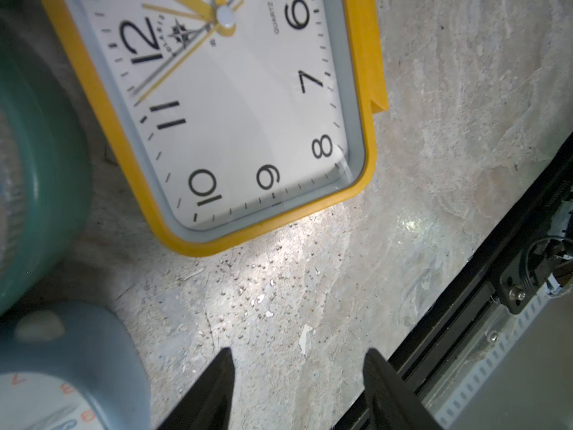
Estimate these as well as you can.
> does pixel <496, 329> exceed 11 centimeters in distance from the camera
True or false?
true
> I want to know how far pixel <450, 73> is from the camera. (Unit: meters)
The depth is 0.161 meters.
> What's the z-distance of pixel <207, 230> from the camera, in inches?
It's 4.1 inches away.
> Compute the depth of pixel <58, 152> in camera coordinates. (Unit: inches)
About 3.6 inches.
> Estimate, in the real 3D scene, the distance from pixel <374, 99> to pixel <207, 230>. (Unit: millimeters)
Straight line: 93 millimeters.
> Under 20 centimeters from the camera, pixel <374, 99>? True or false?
true
